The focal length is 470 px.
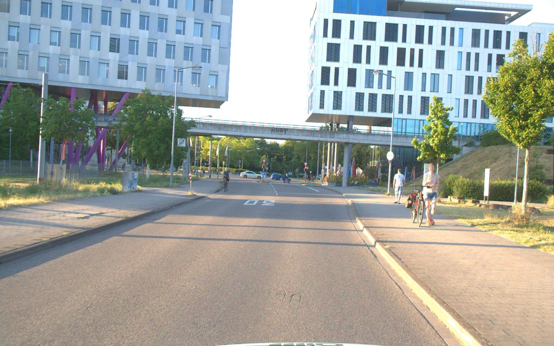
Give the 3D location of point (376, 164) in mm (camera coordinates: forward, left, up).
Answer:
(68601, -13939, 777)

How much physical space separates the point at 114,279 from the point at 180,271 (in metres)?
1.13

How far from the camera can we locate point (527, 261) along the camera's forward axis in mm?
8282

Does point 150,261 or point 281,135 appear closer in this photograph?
point 150,261

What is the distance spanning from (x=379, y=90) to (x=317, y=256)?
65.5 meters

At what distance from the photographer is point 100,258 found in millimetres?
8263

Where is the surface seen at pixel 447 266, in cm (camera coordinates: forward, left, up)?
(772, -275, -152)

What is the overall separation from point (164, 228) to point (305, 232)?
12.8ft

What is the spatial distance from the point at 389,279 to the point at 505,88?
926 centimetres

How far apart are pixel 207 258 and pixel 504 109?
34.1 ft

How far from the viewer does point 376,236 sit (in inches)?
440

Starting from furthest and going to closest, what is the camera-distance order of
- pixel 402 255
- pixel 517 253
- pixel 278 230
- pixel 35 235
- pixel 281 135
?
1. pixel 281 135
2. pixel 278 230
3. pixel 35 235
4. pixel 517 253
5. pixel 402 255

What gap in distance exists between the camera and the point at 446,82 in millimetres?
71916

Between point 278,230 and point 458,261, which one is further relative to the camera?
point 278,230

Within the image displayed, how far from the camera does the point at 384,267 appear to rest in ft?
26.6

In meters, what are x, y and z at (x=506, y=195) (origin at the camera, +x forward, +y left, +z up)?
(33.46, -16.17, -1.72)

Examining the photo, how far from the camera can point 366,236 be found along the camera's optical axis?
11985 mm

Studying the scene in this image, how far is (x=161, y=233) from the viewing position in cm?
1178

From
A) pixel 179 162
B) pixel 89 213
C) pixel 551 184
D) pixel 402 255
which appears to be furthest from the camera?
pixel 179 162

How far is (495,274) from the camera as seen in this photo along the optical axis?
718 centimetres

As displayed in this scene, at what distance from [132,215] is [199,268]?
8.04m

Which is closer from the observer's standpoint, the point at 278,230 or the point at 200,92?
the point at 278,230

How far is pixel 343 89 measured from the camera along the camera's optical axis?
71233 mm
